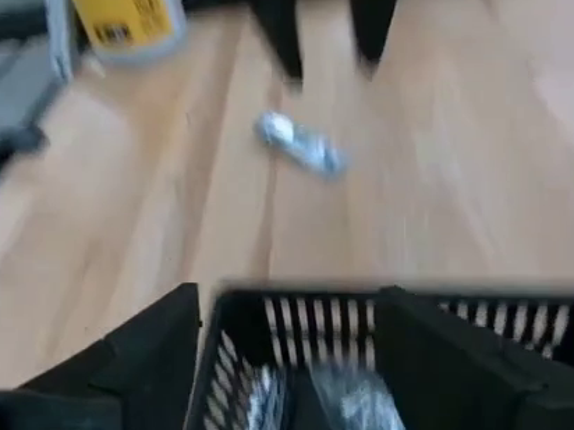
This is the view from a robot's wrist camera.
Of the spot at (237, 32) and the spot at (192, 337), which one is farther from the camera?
The spot at (237, 32) lies farther out.
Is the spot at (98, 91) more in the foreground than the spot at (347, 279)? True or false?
false
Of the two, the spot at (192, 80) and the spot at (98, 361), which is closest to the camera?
The spot at (98, 361), it seems.
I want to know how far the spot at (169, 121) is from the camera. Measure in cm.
It's 36.9 cm away.
